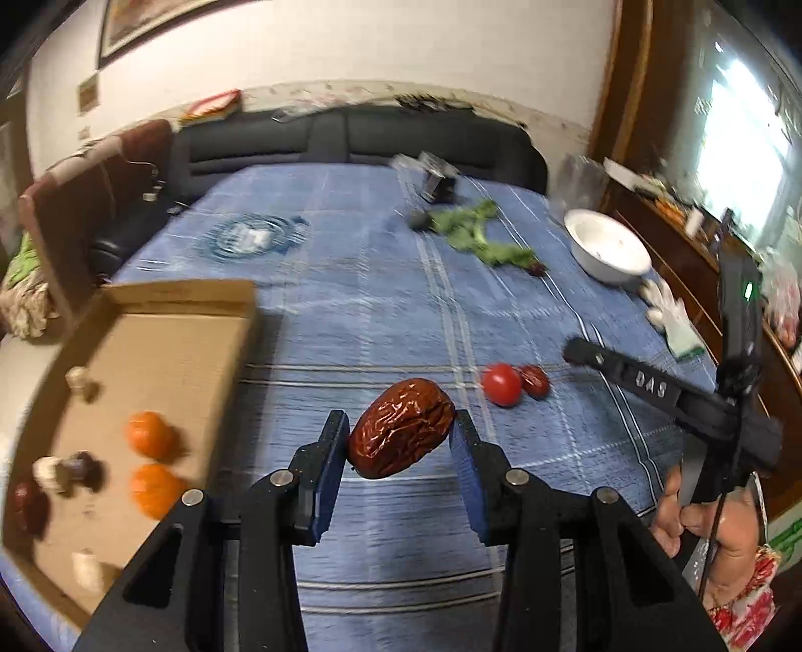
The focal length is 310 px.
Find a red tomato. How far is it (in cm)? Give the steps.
Pixel: (499, 379)
Edge pixels: (501, 362), (501, 405)
Apparent size = 405 − 362 = 43 px
Actual size ≈ 3.2 cm
Distance from the camera = focal length × actual size ÷ apparent size = 310 × 3.2 ÷ 43 = 23.1 cm
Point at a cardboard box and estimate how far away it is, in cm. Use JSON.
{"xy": [165, 349], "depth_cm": 21.6}
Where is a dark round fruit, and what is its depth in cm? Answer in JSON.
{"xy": [536, 383], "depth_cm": 22.5}
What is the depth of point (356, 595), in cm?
12.2
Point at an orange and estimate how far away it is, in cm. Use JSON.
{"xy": [157, 490], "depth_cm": 11.6}
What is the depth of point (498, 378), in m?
0.217
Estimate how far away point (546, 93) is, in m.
1.042
